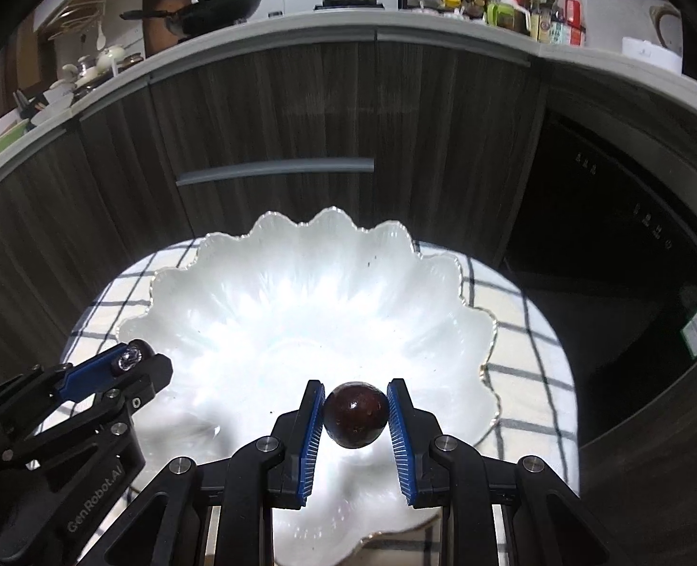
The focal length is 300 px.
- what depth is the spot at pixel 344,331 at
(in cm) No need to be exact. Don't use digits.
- Twenty-six centimetres.
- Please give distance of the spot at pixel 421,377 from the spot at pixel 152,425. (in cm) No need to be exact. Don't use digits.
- Twenty-one centimetres.
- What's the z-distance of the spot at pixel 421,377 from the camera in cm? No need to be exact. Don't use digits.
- Twenty-one centimetres.
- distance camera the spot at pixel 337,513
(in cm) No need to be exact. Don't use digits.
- Fourteen centimetres.
